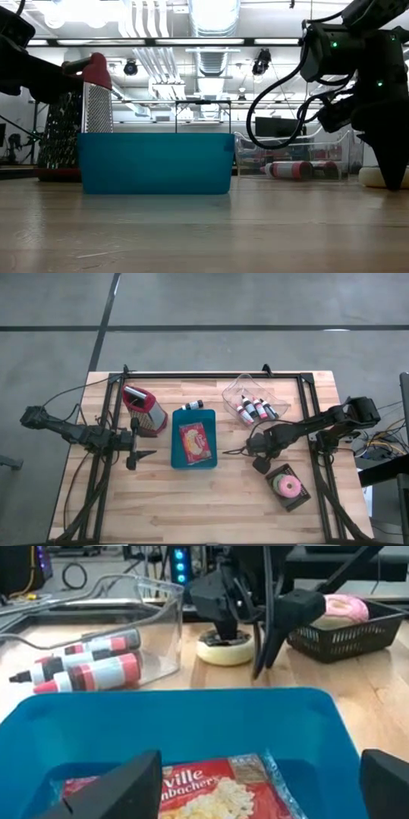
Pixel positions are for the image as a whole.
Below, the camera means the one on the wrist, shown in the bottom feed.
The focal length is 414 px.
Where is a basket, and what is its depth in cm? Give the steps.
Location: (344, 631)
Edges: (299, 651), (403, 616)
Span in the image = sqrt((403 - 299)^2 + (651 - 616)^2) = 110 px
Real span: about 15.5 cm
Distance = focal length * real span / span in the image = 414 * 15.5 / 110 = 58.3 cm
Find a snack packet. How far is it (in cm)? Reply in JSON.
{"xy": [199, 806], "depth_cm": 29.0}
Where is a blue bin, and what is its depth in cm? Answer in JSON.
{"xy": [33, 747], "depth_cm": 34.5}
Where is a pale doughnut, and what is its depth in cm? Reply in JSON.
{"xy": [226, 651], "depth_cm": 54.7}
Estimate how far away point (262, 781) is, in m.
0.315
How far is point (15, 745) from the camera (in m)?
0.318
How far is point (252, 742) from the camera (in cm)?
35.9
